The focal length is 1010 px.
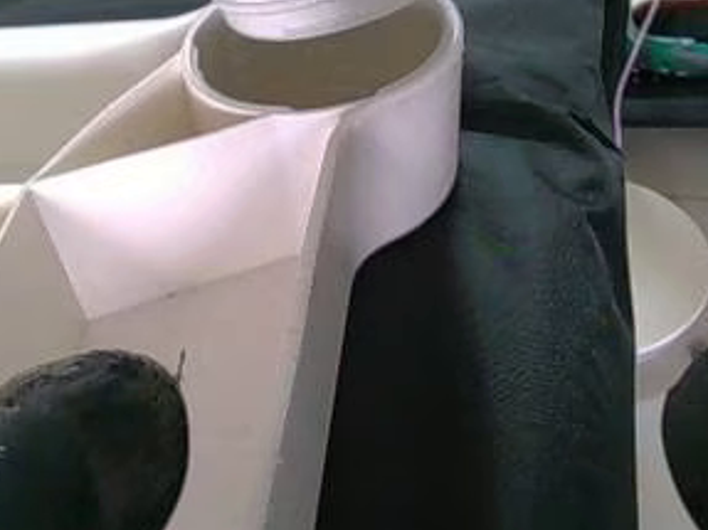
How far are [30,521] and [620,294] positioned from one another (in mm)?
170

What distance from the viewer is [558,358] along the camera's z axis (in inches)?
7.88

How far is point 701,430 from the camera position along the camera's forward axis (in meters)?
0.096

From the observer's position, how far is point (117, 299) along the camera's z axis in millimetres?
222

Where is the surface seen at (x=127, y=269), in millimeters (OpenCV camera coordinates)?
(-49, 1, 219)

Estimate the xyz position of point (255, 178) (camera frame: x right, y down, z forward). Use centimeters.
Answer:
(-2.0, -1.8, 21.0)

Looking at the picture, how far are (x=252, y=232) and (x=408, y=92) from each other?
0.044 meters

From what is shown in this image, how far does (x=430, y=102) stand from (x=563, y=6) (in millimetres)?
99

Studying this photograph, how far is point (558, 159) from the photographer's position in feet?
0.799

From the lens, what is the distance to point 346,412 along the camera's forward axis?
0.643ft

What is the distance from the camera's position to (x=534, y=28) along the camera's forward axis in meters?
0.287

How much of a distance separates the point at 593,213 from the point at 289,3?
0.082m

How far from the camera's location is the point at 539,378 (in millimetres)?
197

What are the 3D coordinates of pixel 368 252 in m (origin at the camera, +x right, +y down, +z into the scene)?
(0.003, -0.003, 0.229)

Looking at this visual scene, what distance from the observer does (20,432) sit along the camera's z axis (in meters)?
0.075

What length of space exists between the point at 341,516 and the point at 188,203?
7.4 centimetres

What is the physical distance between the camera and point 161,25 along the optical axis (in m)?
0.251
